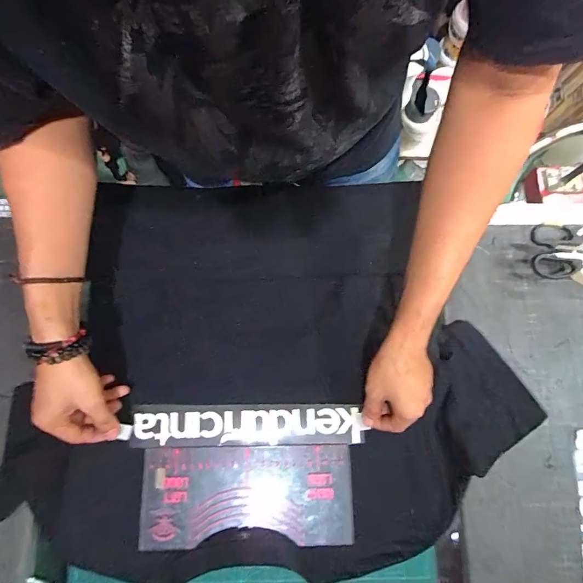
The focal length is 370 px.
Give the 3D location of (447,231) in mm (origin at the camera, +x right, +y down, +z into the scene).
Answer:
(145, -56, 341)

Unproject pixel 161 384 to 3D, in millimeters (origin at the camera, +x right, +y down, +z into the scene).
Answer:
(-174, 124, 493)

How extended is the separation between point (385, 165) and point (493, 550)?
0.588 metres

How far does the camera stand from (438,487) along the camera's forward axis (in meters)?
0.467

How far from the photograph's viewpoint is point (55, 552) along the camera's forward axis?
18.17 inches

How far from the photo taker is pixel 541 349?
1.702ft

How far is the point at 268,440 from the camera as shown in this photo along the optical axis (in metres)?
0.478

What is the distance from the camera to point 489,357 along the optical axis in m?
0.507

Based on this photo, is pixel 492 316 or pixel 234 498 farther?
pixel 492 316

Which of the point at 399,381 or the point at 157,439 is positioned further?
the point at 157,439

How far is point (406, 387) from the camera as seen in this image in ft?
1.330

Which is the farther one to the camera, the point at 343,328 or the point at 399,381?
the point at 343,328

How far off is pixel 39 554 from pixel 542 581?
622 mm

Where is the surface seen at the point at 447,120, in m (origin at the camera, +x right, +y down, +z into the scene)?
(0.142, -0.155, 0.334)

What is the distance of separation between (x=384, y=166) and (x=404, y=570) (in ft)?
1.972

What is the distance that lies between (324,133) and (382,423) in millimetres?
348

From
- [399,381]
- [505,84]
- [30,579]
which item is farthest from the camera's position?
[30,579]

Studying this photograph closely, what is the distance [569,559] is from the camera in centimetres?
46.6

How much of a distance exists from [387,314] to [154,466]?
367 mm

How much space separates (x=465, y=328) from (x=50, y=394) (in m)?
0.518

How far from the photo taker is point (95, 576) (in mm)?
447

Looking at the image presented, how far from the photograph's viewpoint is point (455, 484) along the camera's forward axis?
46.9 cm

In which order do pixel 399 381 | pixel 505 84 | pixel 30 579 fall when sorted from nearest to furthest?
pixel 505 84, pixel 399 381, pixel 30 579
